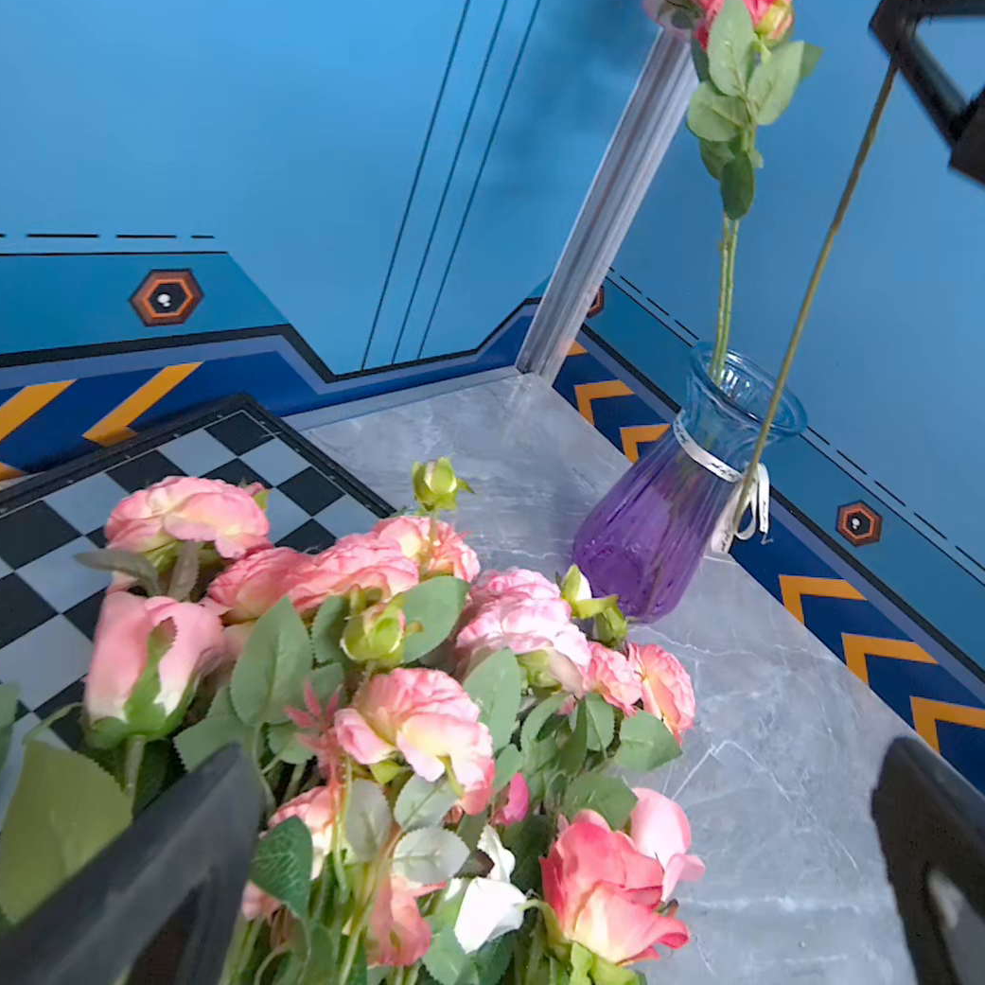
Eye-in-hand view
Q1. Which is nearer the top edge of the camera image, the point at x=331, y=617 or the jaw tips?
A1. the point at x=331, y=617

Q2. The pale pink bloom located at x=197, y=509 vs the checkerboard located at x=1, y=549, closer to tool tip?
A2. pale pink bloom

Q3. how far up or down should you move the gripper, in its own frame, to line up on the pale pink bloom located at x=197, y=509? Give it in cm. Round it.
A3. down 11

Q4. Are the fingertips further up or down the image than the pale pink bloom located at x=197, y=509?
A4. down

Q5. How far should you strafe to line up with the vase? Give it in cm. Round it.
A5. right 6

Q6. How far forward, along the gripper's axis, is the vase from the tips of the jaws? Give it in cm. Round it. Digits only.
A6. 36

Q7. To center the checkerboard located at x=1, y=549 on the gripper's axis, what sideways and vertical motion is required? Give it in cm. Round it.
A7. left 31, then down 13

